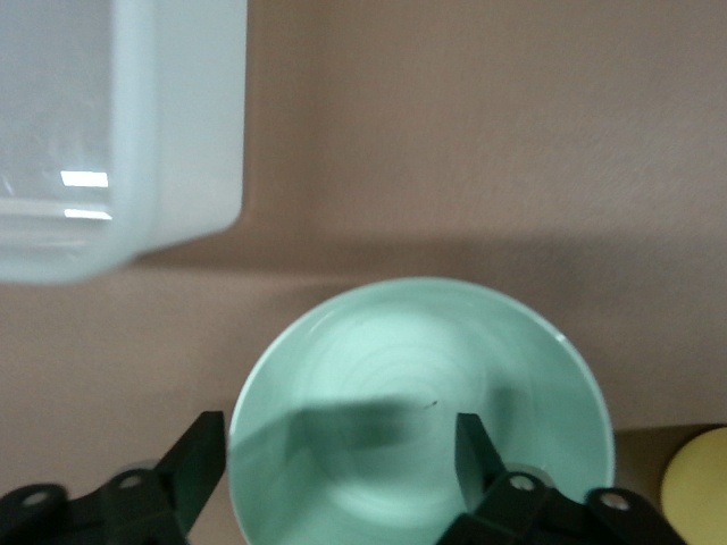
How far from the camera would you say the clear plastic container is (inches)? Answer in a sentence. Along the camera's viewing axis, the clear plastic container is 5.2in out.
